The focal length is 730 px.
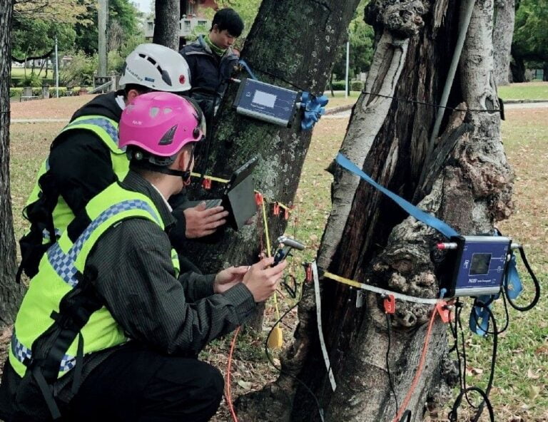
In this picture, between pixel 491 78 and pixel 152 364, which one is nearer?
pixel 152 364

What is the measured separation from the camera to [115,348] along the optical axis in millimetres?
2701

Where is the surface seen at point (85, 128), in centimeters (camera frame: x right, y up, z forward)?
(-91, 40, 354)

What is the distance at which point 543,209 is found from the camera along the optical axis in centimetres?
1027

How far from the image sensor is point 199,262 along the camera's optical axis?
447cm

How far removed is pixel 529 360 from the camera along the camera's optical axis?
515 cm

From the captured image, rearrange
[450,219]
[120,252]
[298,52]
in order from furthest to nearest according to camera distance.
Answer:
[298,52]
[450,219]
[120,252]

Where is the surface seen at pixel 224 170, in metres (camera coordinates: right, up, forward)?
(-0.30, 0.25, 4.37)

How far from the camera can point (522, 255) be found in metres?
3.38

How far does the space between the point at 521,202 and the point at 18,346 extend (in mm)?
9226

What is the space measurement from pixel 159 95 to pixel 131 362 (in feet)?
3.36

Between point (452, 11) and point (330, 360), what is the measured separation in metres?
1.72

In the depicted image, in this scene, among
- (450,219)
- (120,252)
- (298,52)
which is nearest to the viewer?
(120,252)

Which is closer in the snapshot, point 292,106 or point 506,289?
point 506,289

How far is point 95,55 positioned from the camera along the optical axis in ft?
193

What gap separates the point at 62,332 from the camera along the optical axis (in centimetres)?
256

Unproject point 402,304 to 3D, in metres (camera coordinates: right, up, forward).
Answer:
(0.52, -0.38, 2.99)

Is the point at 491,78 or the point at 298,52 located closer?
the point at 491,78

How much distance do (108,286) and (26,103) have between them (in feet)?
113

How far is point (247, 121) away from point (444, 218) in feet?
5.04

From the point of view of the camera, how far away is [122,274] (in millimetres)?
2473

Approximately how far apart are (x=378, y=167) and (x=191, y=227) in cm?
97

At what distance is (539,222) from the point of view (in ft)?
31.2
